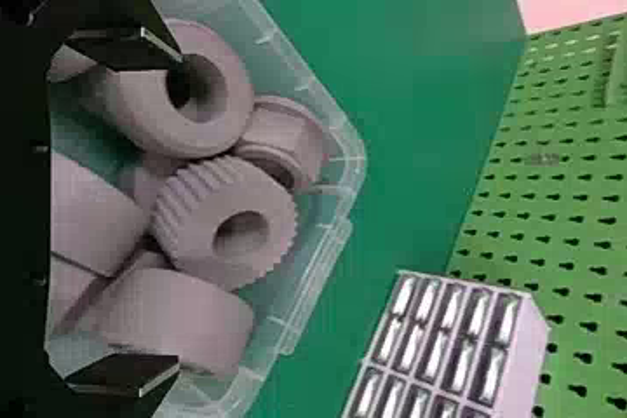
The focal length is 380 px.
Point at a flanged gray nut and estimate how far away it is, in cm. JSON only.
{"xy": [283, 141], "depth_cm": 31.9}
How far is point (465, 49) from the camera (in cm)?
81.6
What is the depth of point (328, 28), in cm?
52.3
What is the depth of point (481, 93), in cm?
87.9
